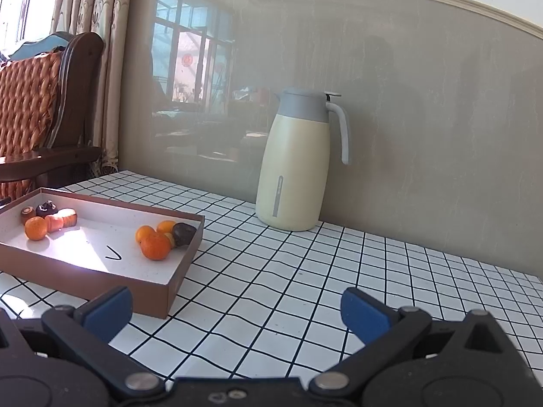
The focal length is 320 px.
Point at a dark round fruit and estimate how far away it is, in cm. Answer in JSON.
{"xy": [48, 207], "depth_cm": 50.3}
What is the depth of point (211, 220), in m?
0.63
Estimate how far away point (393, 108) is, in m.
0.60
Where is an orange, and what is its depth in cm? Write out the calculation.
Pixel: (156, 246)
Edges: (141, 251), (170, 242)
Span in the image = √((170 − 141)² + (251 − 242)²) = 30 px
Physical span ≈ 4.3 cm
Distance = focal length × physical span / span in the image = 320 × 4.3 / 30 = 45.9 cm
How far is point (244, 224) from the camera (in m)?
0.64
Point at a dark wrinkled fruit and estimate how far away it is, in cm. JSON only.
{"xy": [182, 230], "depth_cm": 48.4}
